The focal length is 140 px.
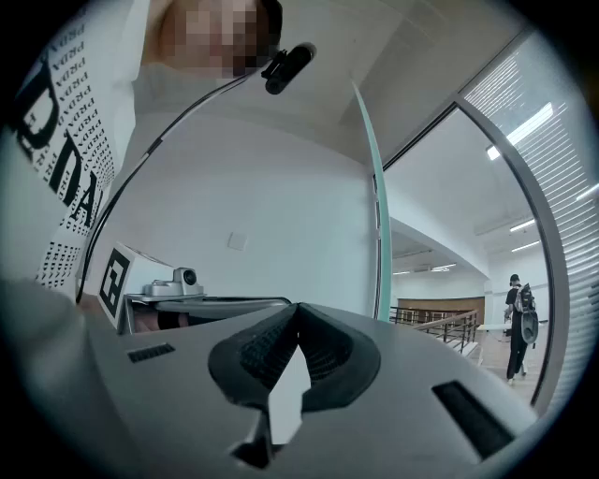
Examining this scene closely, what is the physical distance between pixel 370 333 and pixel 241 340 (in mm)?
67

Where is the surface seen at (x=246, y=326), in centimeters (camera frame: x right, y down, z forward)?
(-3.2, 5.3, 7.2)

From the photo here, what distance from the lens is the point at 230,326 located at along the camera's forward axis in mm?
70

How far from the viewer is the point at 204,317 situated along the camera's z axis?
0.090 meters

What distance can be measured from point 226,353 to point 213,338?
0.044 ft

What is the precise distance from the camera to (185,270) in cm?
13.0

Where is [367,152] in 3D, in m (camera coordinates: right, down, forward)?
(0.376, -0.477, 0.683)

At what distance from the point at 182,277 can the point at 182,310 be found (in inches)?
1.91

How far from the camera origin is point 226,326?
0.068 meters

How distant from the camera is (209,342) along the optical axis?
5.1cm

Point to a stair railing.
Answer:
(440, 323)

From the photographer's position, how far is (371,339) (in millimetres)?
57

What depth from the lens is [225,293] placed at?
16.34 inches

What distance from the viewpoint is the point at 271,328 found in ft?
0.249
